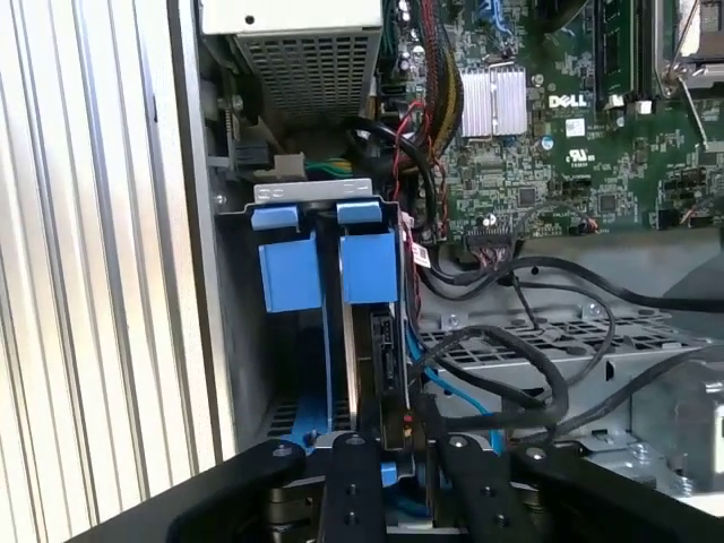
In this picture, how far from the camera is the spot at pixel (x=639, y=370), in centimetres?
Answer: I'd say 24.2 cm.
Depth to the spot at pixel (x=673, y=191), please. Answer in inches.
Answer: About 12.6 in from the camera.
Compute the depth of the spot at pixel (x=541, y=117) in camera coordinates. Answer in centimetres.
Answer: Its depth is about 30.7 cm.
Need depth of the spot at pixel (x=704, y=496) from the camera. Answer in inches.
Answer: I'd estimate 7.0 in.
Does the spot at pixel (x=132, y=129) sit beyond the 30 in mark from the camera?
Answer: no
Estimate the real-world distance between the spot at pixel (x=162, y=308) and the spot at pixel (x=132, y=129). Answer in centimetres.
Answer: I get 12.6 cm.
